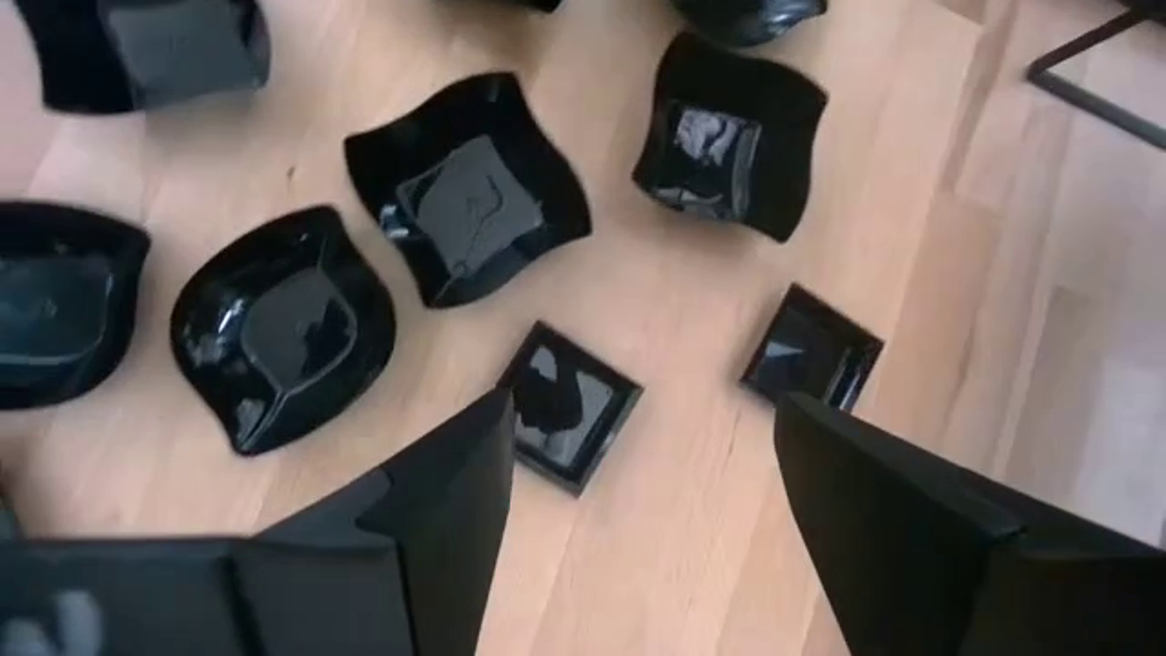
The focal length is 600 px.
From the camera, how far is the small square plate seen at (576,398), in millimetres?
294 mm

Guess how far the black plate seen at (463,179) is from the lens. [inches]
11.6 in

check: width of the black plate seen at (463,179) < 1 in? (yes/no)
no

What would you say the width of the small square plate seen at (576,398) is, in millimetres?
63 mm

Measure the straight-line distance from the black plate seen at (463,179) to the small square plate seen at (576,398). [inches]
4.8 in

